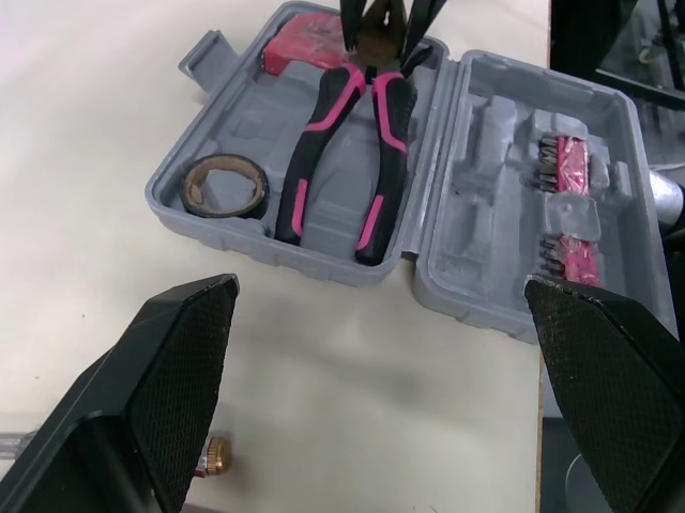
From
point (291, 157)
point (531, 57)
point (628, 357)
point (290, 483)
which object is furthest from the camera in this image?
point (531, 57)

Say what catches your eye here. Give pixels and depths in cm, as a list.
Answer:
- tape roll (224, 184): 21.1 cm
- red tape measure (305, 42): 26.4 cm

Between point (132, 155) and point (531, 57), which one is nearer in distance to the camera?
point (132, 155)

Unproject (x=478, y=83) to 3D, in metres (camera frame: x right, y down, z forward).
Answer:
(0.092, -0.116, 0.278)

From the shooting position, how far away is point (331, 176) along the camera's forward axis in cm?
22.5

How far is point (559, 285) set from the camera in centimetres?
8.8

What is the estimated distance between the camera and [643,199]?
0.740ft

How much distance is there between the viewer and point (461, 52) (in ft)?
1.036

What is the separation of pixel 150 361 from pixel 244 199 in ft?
0.503

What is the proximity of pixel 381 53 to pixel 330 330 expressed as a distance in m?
0.146

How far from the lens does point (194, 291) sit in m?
0.083

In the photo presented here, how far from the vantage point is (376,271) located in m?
0.183

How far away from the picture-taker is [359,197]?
0.219 metres

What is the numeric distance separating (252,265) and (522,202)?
15.0 centimetres

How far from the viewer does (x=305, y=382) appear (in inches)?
6.79

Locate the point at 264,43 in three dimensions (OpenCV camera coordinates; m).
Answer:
(-0.049, -0.136, 0.266)

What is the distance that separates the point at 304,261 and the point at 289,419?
0.066 metres

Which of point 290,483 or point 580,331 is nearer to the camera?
point 580,331
